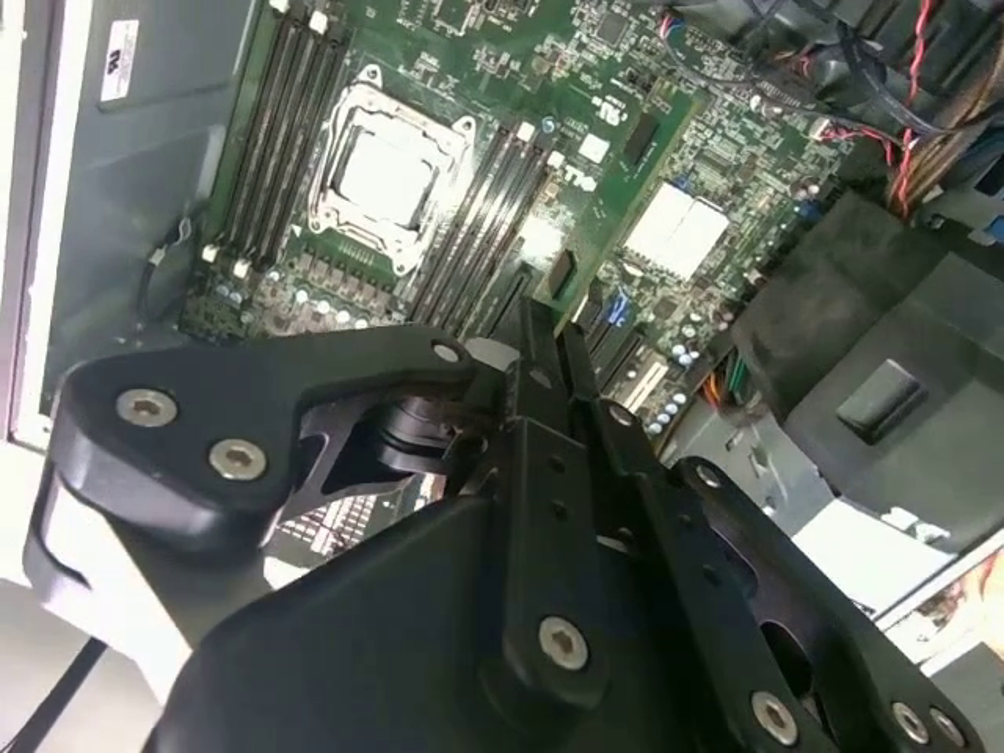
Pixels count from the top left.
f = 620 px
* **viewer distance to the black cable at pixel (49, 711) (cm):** 134
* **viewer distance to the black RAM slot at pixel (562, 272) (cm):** 17
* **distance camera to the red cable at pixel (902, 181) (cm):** 26
